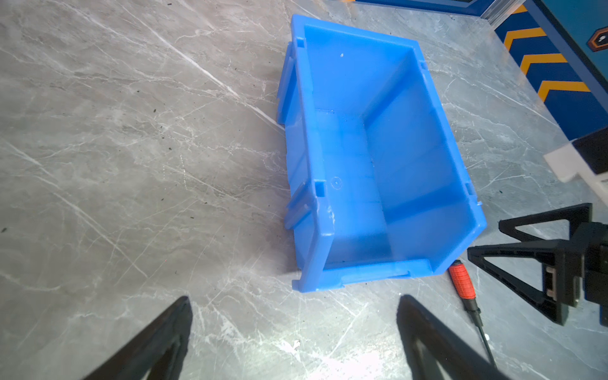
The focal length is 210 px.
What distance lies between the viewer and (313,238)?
0.497 ft

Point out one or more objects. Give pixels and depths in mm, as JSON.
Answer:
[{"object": "bin", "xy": [336, 82], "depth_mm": 273}]

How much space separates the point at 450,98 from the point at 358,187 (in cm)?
30.2

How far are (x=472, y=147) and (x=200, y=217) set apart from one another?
1.514ft

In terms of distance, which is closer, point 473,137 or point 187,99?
point 187,99

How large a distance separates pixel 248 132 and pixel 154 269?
0.577 ft

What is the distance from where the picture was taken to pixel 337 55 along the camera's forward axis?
24.0 cm

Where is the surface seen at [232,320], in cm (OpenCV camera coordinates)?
(-6.3, 12.2, 20.7)

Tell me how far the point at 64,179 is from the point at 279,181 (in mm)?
215

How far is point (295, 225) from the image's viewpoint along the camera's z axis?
0.229 meters

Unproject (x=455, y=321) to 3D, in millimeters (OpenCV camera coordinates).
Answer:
(199, 159, 267)

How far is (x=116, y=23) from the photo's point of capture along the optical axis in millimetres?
284

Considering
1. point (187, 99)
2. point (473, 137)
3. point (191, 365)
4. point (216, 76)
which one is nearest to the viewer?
point (191, 365)

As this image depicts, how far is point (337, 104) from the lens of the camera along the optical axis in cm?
31.1

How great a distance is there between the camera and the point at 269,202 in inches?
10.06

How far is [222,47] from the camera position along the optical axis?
0.316 m

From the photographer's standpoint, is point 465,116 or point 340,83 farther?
point 465,116

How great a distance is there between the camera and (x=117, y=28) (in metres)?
0.281
